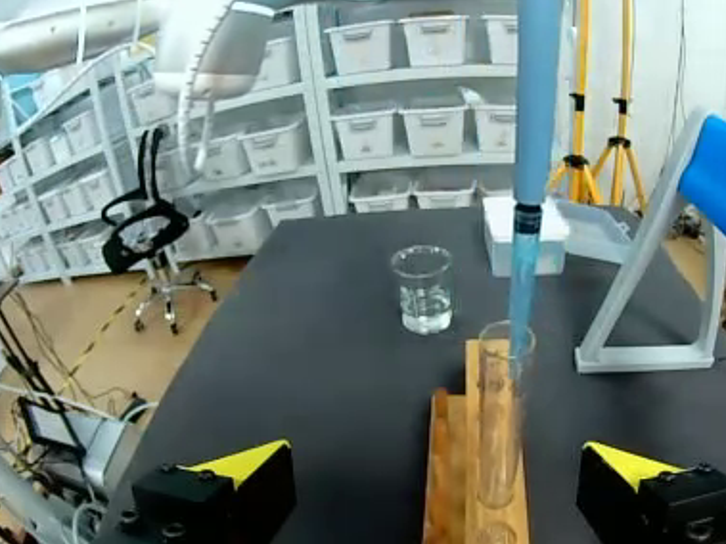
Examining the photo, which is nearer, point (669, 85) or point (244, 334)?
point (244, 334)

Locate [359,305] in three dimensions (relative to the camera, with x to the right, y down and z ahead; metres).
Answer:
(-0.005, 0.043, 0.527)

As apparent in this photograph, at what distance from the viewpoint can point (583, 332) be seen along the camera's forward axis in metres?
0.40

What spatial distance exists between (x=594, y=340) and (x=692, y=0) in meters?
2.58

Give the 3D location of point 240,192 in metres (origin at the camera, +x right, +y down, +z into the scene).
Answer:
(-0.775, -0.497, 2.423)

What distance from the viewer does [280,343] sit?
48.6cm

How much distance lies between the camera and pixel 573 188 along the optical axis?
1644 mm

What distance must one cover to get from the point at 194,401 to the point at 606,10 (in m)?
2.46

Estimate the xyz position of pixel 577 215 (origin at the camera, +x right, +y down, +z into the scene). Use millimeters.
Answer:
(343, -98, 587)

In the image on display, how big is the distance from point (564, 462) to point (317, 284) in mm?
409

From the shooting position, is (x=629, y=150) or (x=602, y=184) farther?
(x=602, y=184)

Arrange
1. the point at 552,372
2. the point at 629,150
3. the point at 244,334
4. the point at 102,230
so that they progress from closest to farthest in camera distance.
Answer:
the point at 552,372, the point at 244,334, the point at 629,150, the point at 102,230

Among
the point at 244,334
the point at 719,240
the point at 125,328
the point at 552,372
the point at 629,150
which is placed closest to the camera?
the point at 719,240

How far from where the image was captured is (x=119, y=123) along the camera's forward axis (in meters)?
2.11

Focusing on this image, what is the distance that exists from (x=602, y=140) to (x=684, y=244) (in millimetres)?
797

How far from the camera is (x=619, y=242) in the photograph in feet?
1.63

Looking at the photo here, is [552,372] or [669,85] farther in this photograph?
[669,85]

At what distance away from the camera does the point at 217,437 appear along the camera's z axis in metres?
0.38

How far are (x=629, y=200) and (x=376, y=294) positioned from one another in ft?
7.57

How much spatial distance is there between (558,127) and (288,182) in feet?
5.04

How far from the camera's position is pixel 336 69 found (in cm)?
178.2

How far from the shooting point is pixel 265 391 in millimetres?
421

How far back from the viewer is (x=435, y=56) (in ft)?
5.18
